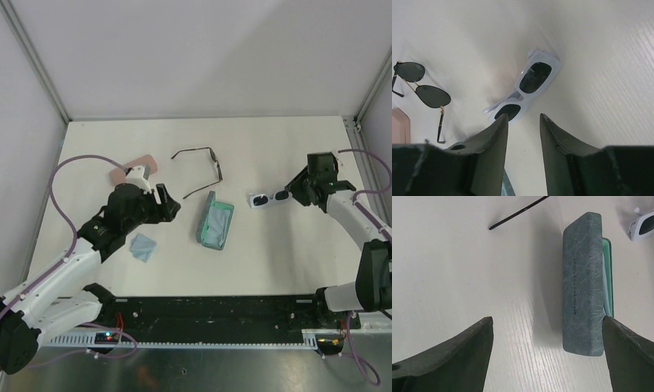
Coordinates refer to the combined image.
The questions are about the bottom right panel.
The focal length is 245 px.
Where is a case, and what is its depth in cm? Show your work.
Location: (584, 284)
Endpoints: (587, 212), (587, 355)
Size in pixels = 355 − 212 = 143 px
Actual size ≈ 15.6 cm
Depth = focal length × actual size / size in pixels = 245 × 15.6 / 143 = 26.7 cm
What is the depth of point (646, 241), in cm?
42.0
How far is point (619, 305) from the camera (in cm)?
37.5
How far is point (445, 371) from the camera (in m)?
0.082
